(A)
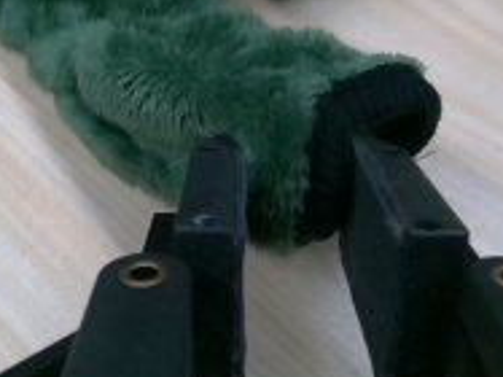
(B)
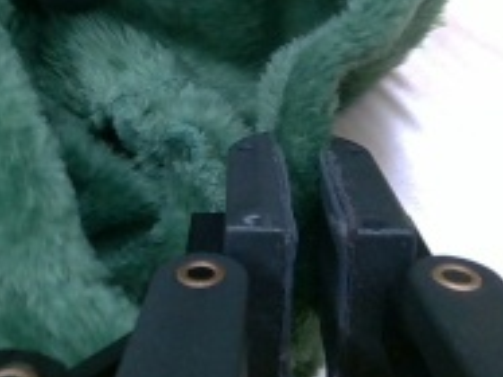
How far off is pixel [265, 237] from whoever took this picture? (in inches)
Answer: roughly 2.9 in
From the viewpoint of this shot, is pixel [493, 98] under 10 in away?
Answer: yes
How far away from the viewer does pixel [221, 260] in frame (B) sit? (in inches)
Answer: roughly 2.8 in
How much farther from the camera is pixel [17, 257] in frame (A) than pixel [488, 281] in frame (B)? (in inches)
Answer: 2.9 in
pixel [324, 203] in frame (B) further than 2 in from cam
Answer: yes
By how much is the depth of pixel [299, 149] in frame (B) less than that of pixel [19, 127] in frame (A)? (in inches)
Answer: 2.5 in
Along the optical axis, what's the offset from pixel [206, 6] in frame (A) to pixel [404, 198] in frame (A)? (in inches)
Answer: roughly -3.3 in
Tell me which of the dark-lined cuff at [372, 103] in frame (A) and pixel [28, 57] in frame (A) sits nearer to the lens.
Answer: the dark-lined cuff at [372, 103] in frame (A)
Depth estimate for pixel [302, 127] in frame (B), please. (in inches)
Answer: roughly 3.8 in
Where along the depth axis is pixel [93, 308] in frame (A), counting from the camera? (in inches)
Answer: roughly 2.5 in
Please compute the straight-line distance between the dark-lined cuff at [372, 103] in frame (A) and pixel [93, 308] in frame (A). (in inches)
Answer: roughly 2.2 in
